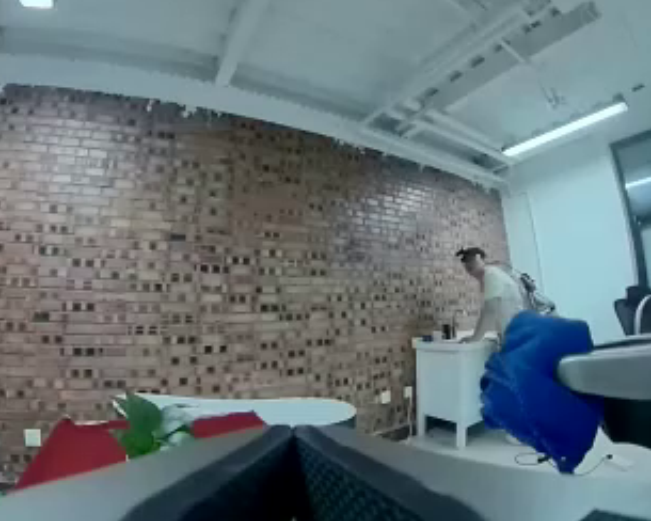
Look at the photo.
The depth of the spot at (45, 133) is 1.688 m.
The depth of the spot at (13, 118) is 1.568 m.
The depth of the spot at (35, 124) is 1.650 m.
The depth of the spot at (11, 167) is 1.543 m.
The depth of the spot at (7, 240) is 1.489 m.
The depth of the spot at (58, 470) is 0.528 m.
